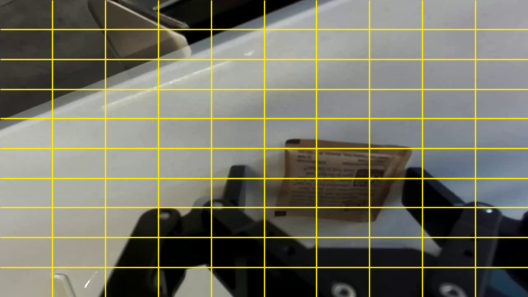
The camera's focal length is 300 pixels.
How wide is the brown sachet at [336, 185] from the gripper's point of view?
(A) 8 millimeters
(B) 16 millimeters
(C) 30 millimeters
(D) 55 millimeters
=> (D)
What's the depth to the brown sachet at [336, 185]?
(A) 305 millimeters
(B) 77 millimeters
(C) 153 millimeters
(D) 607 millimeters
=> (C)
